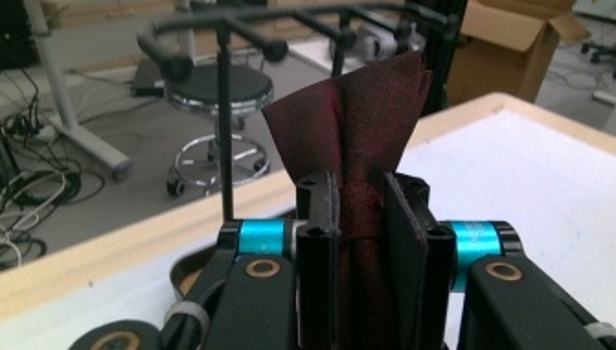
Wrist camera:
How far apart are the dark red silky cloth strip at pixel (x=355, y=118) and the spot at pixel (x=313, y=258) in real space, point to point?
Roughly 5.8cm

Estimate the true distance between the spot at pixel (x=602, y=116) and the spot at pixel (x=105, y=297).
Roughly 282.5cm

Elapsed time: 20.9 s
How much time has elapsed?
The elapsed time is 20.9 s.

Based on this photo, what's the distance between the spot at pixel (x=519, y=76) and the spot at pixel (x=190, y=23)?
Roughly 203.5cm

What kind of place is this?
It looks like a lab or workshop with a white table in the foreground.

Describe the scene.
A black robotic gripper with bright blue parts holds a piece of dark red fabric above a white table with a pale wooden edge. Behind the fabric is a black rack with several rounded-tip arms. In the blurry background there are a wheeled stool, tangled cables and an open cardboard box.

The dark red silky cloth strip at pixel (x=355, y=118) nearer to the lens than the spot at pixel (x=105, y=297)?
Yes

